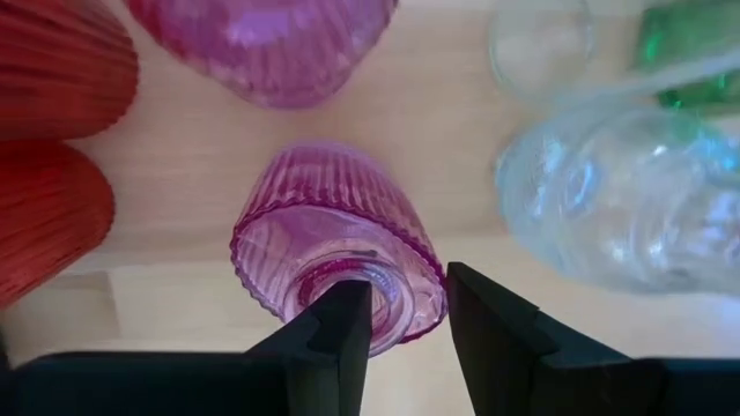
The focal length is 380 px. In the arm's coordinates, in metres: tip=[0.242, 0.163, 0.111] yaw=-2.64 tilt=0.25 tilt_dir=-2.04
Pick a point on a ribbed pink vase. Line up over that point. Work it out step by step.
Ribbed pink vase: at (330, 230)
Going straight down, the gripper lands at: (362, 219)
Error right in the picture ≈ -0.022 m
Error up in the picture ≈ 0.014 m, after correcting for the viewing angle (in raw pixels, the point is below the landing spot)
Picture right, in the arm's axes = (cos(yaw), sin(yaw)) = (cos(-2.64), sin(-2.64)) = (-0.877, -0.481)
Picture up, in the arm's axes = (-sin(yaw), cos(yaw)) = (0.481, -0.877)
Move = error right × picture right + error up × picture up = -0.022 × (-0.877, -0.481) + 0.014 × (0.481, -0.877) = (0.026, -0.002) m
New position = tip + move = (0.242, 0.163) + (0.026, -0.002) = (0.268, 0.161) m
Distance to move = √(0.026² + (-0.002)²) = 0.026 m
Lined up already (within 0.02 m)? 0.026 ≥ 0.02, so no
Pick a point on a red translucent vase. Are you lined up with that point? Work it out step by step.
Red translucent vase: at (54, 188)
Going straight down, the gripper lands at: (362, 219)
Error right in the picture ≈ -0.114 m
Error up in the picture ≈ 0.023 m
Picture right, in the arm's axes = (cos(yaw), sin(yaw)) = (cos(-2.64), sin(-2.64)) = (-0.877, -0.481)
Picture up, in the arm's axes = (-sin(yaw), cos(yaw)) = (0.481, -0.877)
Move = error right × picture right + error up × picture up = -0.114 × (-0.877, -0.481) + 0.023 × (0.481, -0.877) = (0.111, 0.035) m
New position = tip + move = (0.242, 0.163) + (0.111, 0.035) = (0.353, 0.198) m
Distance to move = √(0.111² + 0.035²) = 0.116 m
Lined up (within 0.02 m)? 0.116 ≥ 0.02, so no
